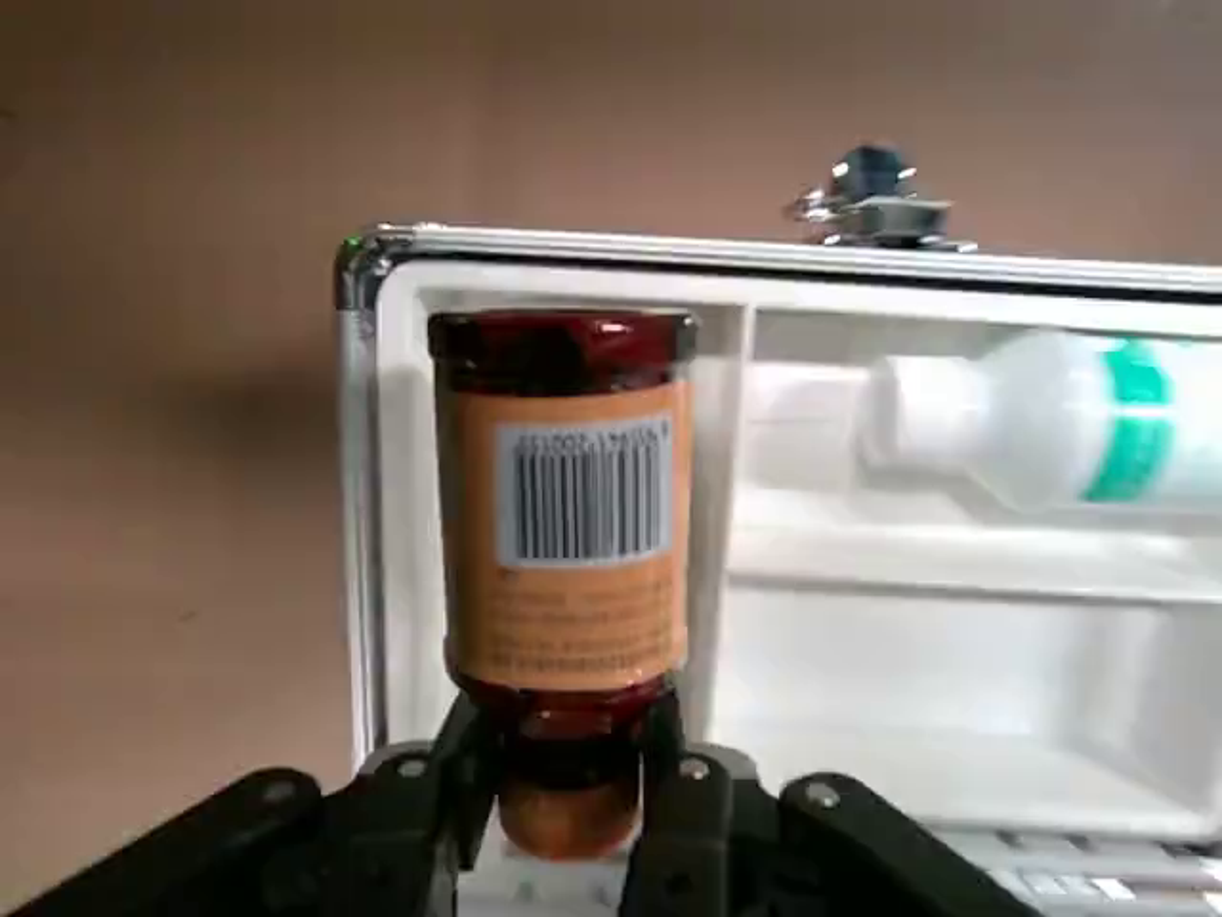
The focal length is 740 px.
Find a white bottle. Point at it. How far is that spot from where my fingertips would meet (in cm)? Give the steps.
Where the fingertips would meet: pixel (575, 709), depth: about 15.6 cm
White bottle: pixel (1062, 419), depth: about 16.8 cm
Ahead = object depth - fingertip depth = 16.8 - 15.6 = 1.2 cm
Right of the fingertips: about 11.1 cm
Down from the fingertips: about -6.2 cm
Straight-line distance = sqrt(ahead^2 + right^2 + down^2) = sqrt(1.2^2 + 11.1^2 + (-6.2)^2) = 12.8 cm
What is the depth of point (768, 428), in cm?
21.0
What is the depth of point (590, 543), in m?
0.113
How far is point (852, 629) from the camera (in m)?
0.225
